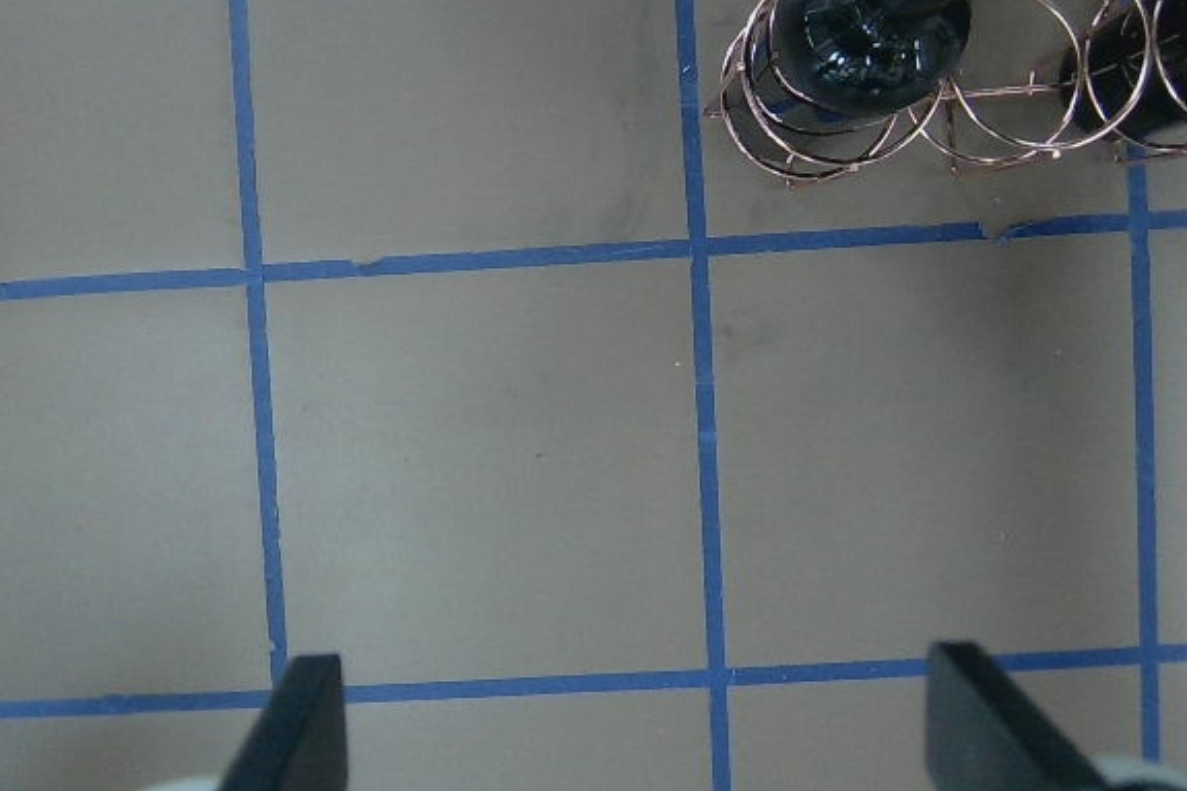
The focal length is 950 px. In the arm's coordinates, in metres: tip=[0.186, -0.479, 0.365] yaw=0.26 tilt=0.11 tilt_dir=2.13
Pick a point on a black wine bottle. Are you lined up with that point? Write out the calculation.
Black wine bottle: pixel (868, 27)
Spot straight below the gripper: (604, 428)
Error right in the picture ≈ 0.096 m
Error up in the picture ≈ 0.161 m
Picture right, in the arm's axes = (cos(yaw), sin(yaw)) = (cos(0.26), sin(0.26)) = (0.966, 0.257)
Picture up, in the arm's axes = (-sin(yaw), cos(yaw)) = (-0.257, 0.966)
Move = error right * picture right + error up * picture up = 0.096 * (0.966, 0.257) + 0.161 * (-0.257, 0.966) = (0.051, 0.180) m
Target = tip + move = (0.186, -0.479) + (0.051, 0.180) = (0.237, -0.299) m
Distance to move = sqrt(0.051^2 + 0.180^2) = 0.187 m
Lined up (within 0.02 m)? 0.187 >= 0.02, so no
